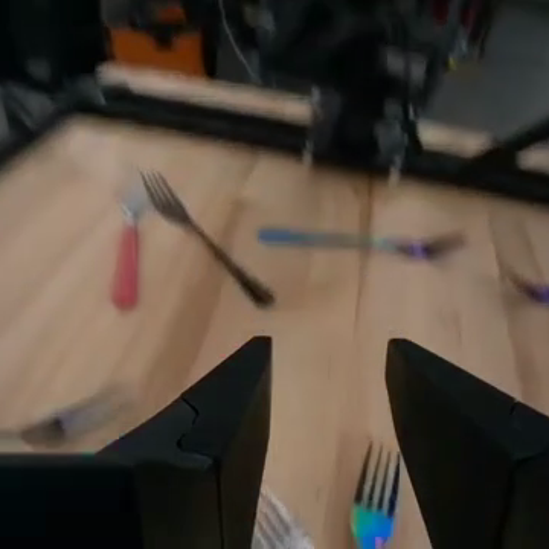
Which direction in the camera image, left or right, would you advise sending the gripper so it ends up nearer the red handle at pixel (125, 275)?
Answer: left
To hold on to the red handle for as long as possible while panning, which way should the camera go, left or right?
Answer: left
